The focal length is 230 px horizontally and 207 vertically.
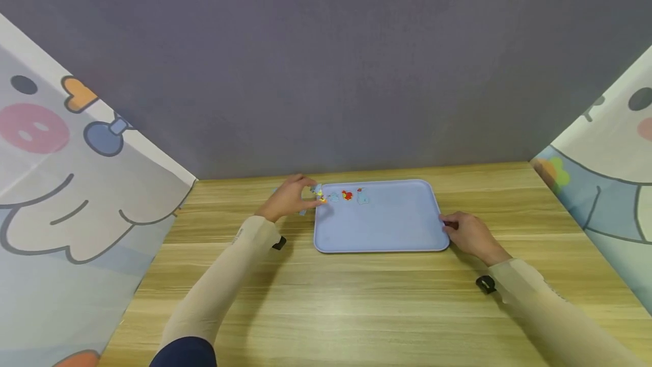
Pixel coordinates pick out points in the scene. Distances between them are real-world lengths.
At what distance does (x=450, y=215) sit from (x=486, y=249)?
113 millimetres

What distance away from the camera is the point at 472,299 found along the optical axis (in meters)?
0.437

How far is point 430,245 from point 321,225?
0.255 meters

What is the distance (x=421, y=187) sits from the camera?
0.613m

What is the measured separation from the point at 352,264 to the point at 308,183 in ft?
0.742

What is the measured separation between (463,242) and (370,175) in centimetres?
34.1

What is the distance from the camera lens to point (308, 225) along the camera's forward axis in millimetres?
580

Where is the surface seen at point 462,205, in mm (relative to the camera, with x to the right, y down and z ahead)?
(320, 59, 549)

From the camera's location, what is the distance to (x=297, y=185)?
1.652 ft

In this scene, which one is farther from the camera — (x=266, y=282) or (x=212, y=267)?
(x=266, y=282)

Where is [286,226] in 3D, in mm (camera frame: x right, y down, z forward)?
(-108, 123, 590)

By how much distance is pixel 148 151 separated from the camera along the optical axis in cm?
58.1

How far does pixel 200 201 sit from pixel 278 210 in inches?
14.22

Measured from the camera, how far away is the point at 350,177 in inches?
27.87

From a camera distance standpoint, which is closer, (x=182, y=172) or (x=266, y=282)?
(x=266, y=282)

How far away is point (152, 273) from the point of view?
553 millimetres

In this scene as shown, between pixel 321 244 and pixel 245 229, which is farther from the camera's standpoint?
pixel 321 244

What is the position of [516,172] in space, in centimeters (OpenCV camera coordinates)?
(49.8, -3.3, 60.8)

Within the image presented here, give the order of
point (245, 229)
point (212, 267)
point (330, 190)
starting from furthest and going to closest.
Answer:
1. point (330, 190)
2. point (245, 229)
3. point (212, 267)

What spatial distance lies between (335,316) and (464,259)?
297 millimetres

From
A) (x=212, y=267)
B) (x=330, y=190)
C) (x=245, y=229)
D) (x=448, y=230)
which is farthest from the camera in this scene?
(x=330, y=190)

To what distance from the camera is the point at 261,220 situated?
439mm

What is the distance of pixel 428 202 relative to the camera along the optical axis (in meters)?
0.577
